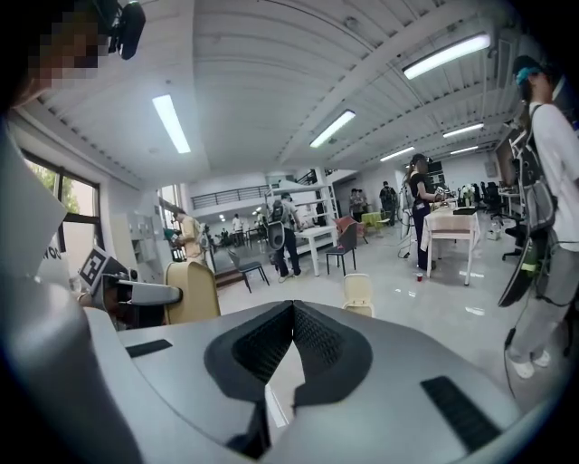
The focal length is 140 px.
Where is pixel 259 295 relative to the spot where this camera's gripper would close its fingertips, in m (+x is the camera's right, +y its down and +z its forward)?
(-0.500, 0.916, 1.852)

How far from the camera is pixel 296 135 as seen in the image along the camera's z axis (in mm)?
2550

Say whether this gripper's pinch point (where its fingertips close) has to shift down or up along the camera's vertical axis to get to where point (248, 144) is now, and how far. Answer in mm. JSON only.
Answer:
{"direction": "up", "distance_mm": 1941}

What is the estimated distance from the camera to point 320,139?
7.717 feet

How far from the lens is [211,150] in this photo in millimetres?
2374

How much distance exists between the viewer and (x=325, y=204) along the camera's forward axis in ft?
14.21

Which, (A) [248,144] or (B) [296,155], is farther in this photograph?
(B) [296,155]

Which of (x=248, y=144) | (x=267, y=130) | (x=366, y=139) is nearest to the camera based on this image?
(x=267, y=130)

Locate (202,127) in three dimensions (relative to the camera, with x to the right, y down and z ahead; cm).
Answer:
(-146.8, -171.4, 166.6)

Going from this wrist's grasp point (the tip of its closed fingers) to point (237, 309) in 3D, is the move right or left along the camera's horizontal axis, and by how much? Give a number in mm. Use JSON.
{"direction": "left", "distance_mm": 750}

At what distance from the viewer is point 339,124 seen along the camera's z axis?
1912mm

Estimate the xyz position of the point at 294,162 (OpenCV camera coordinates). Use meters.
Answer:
(0.064, -2.092, 3.840)

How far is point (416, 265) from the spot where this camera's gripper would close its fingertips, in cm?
239.1

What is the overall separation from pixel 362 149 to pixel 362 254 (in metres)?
3.29

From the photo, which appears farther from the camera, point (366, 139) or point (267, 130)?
point (366, 139)

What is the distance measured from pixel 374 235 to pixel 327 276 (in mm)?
2946

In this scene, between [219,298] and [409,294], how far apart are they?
8.848 feet

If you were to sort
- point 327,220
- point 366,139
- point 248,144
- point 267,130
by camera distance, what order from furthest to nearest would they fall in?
point 327,220, point 366,139, point 248,144, point 267,130

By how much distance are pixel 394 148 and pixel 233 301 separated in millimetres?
6104

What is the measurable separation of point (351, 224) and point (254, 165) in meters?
3.03

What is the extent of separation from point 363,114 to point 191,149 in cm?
332.9

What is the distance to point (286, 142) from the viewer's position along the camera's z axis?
9.380 feet

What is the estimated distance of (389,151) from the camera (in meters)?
3.84

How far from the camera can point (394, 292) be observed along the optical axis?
4.103 feet

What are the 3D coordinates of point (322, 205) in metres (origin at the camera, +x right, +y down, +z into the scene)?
(0.999, -0.903, 4.424)

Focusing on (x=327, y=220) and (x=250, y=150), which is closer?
(x=250, y=150)

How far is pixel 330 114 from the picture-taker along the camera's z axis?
80.59 inches
